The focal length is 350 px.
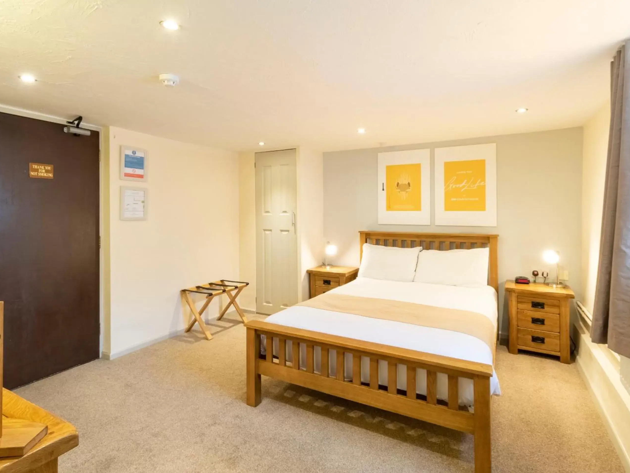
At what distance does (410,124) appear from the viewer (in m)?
3.19

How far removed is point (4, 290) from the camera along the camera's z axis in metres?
2.66

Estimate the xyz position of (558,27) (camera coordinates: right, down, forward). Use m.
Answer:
(1.09, -0.94, 1.55)

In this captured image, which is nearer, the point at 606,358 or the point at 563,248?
the point at 606,358

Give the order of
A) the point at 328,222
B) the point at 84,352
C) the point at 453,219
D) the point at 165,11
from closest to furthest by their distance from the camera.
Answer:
the point at 165,11
the point at 84,352
the point at 453,219
the point at 328,222

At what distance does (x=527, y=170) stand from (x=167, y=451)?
3.89 meters

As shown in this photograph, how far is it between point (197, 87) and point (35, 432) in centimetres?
206

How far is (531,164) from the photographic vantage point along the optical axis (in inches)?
139

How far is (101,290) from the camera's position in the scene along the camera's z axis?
10.8ft

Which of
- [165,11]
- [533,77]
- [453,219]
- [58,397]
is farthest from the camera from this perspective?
[453,219]

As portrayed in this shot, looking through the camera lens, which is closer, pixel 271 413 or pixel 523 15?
pixel 523 15

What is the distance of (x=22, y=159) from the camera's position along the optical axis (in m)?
2.74

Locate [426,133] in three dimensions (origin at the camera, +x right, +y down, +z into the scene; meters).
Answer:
(1.14, -1.06, 3.56)

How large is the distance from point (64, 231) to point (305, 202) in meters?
2.50

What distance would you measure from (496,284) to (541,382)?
3.63ft

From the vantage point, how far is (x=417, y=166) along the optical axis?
13.4 feet

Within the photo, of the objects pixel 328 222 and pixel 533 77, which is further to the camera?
pixel 328 222

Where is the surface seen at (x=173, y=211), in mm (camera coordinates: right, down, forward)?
(-1560, -275, 3817)

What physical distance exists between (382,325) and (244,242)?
2.89 metres

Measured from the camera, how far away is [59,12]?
4.67ft

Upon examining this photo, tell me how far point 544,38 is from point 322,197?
3.26 m

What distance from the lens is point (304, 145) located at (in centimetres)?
419

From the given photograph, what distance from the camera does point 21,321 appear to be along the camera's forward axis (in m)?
2.75
